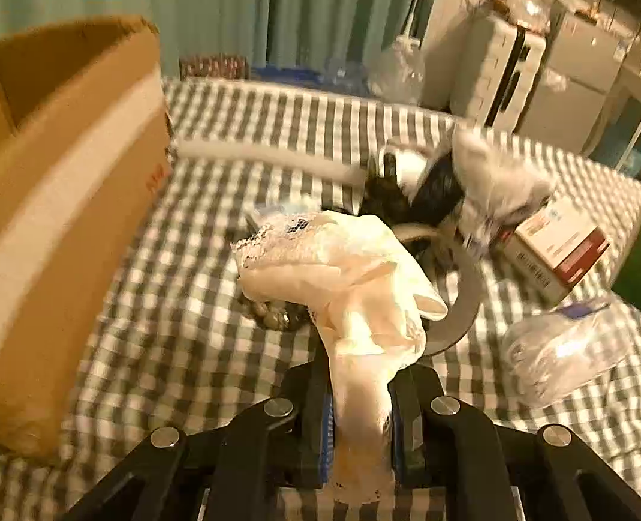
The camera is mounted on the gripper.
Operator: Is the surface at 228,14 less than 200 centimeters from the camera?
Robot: Yep.
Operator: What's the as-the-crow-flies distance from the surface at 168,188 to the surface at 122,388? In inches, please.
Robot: 7.3
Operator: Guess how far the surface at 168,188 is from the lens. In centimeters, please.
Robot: 31.2
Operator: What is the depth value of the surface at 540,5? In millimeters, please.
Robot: 1109
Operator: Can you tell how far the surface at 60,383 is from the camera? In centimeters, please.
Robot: 17.2
